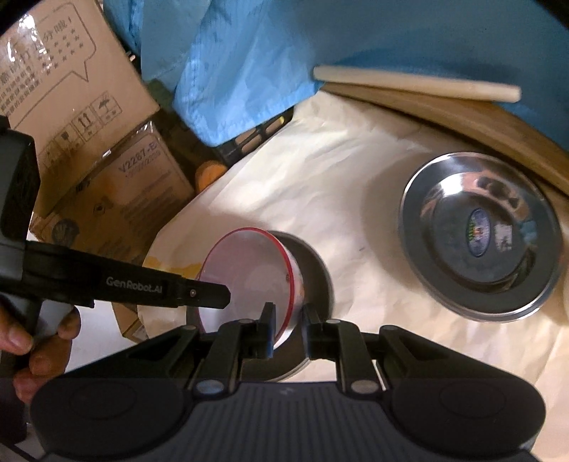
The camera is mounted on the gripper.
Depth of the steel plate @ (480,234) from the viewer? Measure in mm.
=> Roughly 185 millimeters.
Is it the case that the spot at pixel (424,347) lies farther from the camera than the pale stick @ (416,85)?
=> No.
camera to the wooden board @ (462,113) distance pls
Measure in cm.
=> Roughly 17.9 centimeters.
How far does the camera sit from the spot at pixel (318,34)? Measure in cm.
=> Roughly 22.3 centimeters.
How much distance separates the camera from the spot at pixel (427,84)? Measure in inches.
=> Roughly 7.5 inches.
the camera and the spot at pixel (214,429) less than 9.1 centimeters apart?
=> Yes.
